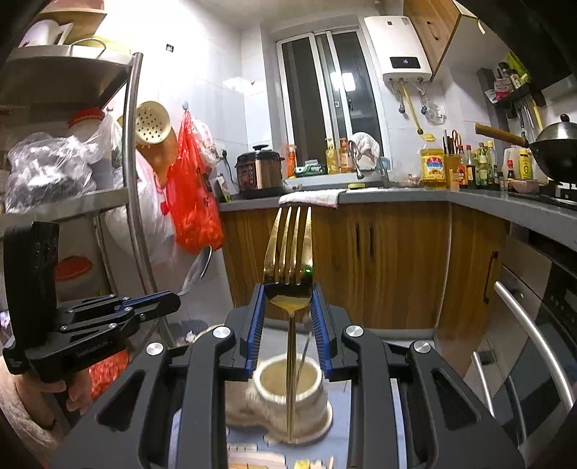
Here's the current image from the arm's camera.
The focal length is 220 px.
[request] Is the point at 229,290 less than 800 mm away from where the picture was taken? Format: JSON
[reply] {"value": false}
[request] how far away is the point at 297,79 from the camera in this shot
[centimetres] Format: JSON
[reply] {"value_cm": 150.7}
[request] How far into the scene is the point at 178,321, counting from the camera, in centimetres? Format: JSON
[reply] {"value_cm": 94.0}
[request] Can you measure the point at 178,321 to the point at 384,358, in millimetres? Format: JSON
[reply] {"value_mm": 1106}
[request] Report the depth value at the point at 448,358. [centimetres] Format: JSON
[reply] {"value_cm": 61.7}
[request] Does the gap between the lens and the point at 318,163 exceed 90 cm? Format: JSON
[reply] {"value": true}
